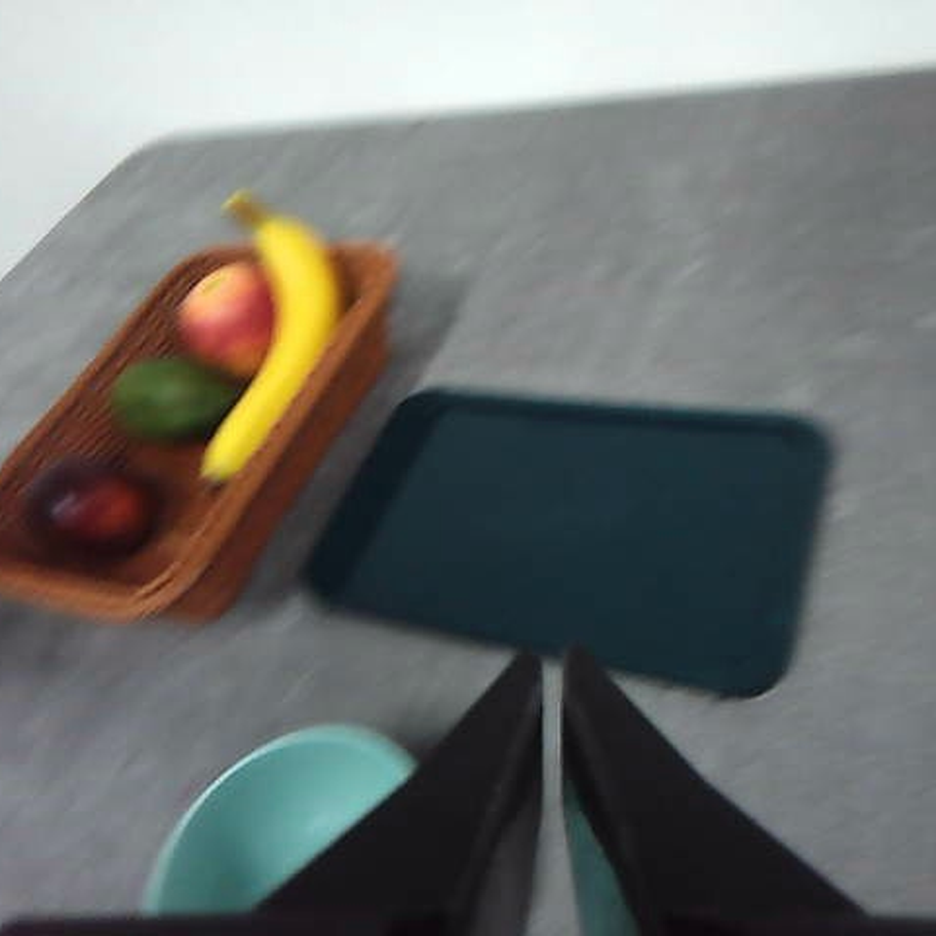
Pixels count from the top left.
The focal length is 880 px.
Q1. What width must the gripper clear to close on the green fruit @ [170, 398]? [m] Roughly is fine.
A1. 0.05 m

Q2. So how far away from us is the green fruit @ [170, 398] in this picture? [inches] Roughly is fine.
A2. 21 in

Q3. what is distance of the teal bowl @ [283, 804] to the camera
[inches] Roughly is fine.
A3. 15 in

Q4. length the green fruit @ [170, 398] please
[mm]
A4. 74 mm

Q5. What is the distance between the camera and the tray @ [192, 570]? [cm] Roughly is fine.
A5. 44 cm

